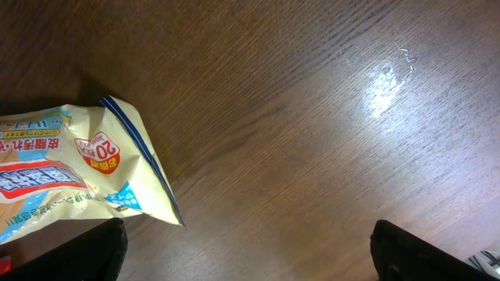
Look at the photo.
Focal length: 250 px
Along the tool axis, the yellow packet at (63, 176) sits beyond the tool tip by 9.7 cm.
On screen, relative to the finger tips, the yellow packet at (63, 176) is higher.
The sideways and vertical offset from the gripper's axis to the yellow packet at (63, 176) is 14.7 cm to the left and 3.9 cm down.
